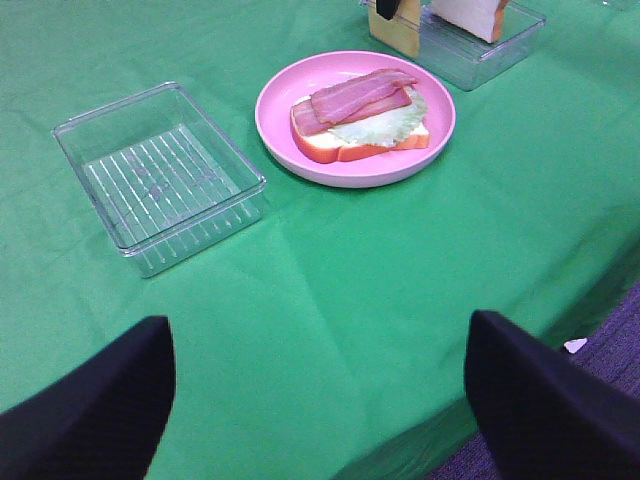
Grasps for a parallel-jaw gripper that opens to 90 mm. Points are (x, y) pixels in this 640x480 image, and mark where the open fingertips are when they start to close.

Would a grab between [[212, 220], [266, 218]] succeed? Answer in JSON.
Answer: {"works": false, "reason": "slips"}

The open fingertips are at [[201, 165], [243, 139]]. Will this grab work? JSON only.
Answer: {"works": true}

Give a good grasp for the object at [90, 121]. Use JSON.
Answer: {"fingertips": [[199, 160], [244, 144]]}

